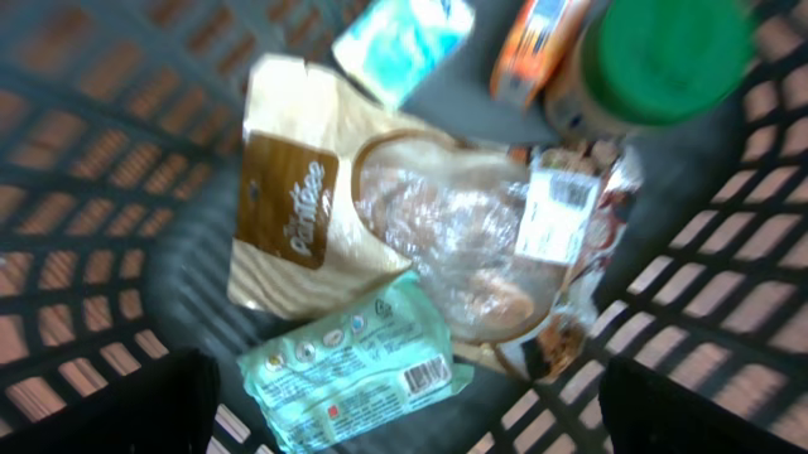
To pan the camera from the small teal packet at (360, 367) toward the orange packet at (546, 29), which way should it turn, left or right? right
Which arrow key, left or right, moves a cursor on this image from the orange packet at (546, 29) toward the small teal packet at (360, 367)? left
